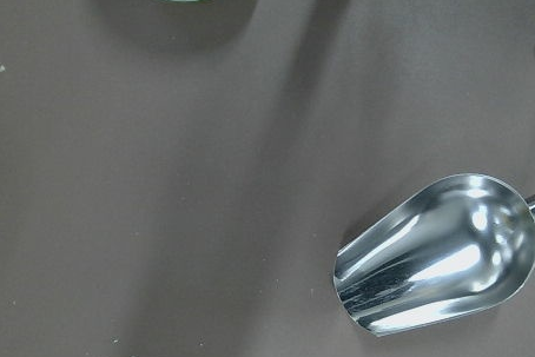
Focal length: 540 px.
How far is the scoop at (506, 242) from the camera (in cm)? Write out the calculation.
Actual span ≈ 8.5 cm
Endpoints: (472, 173), (526, 281)
Span in the image = sqrt((526 - 472)^2 + (281 - 173)^2) = 121 px
Depth = focal length * actual span / span in the image = 540 * 8.5 / 121 = 37.9 cm
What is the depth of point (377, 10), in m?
0.43
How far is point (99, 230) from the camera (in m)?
0.42
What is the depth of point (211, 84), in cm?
42.5
